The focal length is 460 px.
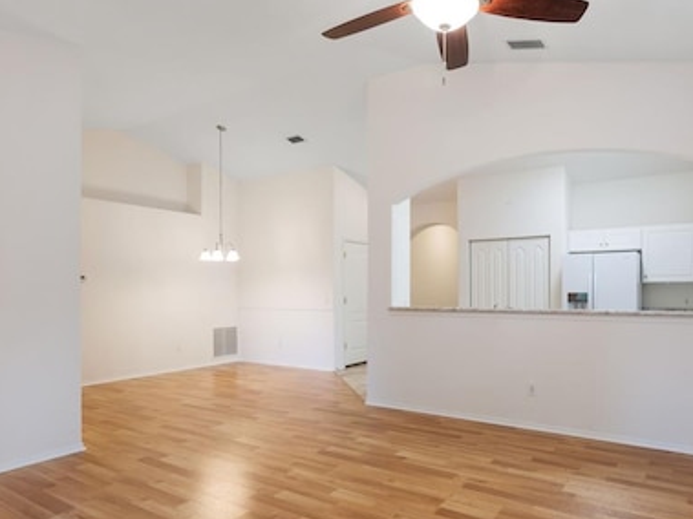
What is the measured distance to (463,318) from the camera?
14.1 feet

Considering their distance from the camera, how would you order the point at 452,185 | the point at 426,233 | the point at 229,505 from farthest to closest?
1. the point at 426,233
2. the point at 452,185
3. the point at 229,505

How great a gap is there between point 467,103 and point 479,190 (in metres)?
2.14

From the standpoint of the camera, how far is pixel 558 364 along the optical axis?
12.2 feet

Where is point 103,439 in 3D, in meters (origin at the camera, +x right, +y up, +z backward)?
(-1.98, -1.52, -4.07)

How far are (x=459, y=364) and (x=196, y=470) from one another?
7.85 feet

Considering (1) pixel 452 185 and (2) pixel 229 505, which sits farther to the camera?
(1) pixel 452 185

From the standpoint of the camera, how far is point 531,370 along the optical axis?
386 cm

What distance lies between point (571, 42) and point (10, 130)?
4.11 meters

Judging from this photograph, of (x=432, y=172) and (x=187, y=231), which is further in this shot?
(x=187, y=231)

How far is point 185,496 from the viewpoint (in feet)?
9.41

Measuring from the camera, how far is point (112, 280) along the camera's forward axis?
6.70m

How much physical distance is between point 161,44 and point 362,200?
13.5 feet

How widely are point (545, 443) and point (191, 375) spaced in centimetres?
510

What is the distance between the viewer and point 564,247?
5634 mm

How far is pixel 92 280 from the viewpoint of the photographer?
6.51m

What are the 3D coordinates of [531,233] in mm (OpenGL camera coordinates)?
(2454, 336, -5812)

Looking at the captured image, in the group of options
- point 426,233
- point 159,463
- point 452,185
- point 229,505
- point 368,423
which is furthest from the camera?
point 426,233

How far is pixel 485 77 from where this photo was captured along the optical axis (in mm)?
4207

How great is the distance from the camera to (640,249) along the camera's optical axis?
532cm

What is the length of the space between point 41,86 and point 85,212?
9.76 ft

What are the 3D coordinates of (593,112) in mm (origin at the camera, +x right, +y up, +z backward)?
(2057, 1208, -3649)

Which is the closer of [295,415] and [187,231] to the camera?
[295,415]
